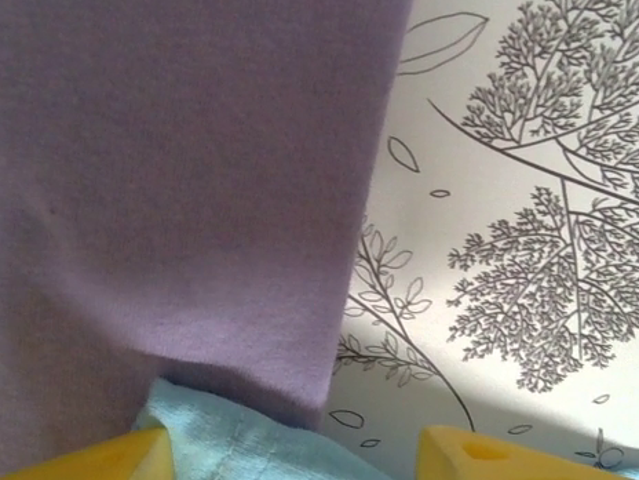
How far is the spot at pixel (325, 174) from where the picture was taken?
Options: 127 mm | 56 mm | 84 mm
84 mm
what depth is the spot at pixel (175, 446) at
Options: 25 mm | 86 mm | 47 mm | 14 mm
86 mm
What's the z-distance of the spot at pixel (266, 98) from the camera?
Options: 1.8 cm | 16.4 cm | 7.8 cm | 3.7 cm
7.8 cm
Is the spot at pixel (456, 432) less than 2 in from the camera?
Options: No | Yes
No
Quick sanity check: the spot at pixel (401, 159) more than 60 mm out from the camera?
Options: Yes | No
Yes
